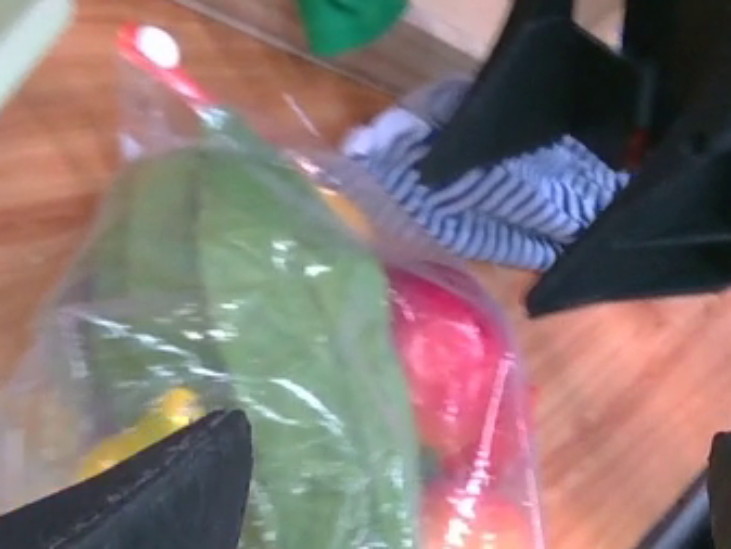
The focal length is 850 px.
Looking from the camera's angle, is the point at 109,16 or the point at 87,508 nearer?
the point at 87,508

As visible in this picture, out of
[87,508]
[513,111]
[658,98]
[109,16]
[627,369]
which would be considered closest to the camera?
[87,508]

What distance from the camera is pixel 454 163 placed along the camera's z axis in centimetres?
36.4

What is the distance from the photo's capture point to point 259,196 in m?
0.28

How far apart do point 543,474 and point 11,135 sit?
0.30m

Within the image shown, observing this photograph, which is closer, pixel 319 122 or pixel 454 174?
pixel 454 174

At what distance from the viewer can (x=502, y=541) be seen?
312 millimetres

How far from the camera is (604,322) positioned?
0.54 meters

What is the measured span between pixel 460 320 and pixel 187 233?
0.355 ft

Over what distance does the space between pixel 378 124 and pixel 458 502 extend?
20.1 cm

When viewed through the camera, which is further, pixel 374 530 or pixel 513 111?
pixel 513 111

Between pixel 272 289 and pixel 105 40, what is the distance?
0.20 meters

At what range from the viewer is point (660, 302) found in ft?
1.96

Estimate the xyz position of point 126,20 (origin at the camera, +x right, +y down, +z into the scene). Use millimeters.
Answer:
(-108, -117, 418)

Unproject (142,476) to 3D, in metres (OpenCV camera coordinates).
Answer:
(-0.029, 0.027, 0.114)

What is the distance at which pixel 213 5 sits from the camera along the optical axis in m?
0.45

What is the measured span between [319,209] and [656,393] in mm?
334

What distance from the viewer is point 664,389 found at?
552mm

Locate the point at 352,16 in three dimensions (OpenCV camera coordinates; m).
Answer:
(-0.005, -0.126, 0.430)

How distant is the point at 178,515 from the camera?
118 millimetres

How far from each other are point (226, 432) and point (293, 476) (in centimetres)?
10.7

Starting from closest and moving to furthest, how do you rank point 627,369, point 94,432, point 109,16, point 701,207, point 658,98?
point 94,432 → point 701,207 → point 658,98 → point 109,16 → point 627,369

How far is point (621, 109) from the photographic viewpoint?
0.34 metres
